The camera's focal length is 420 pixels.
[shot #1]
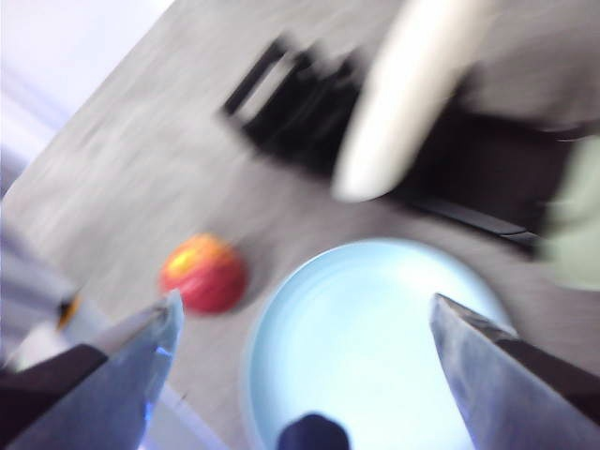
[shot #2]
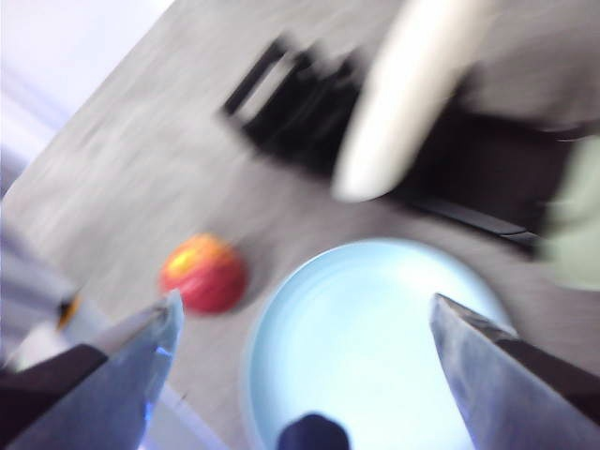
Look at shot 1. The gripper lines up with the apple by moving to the left.
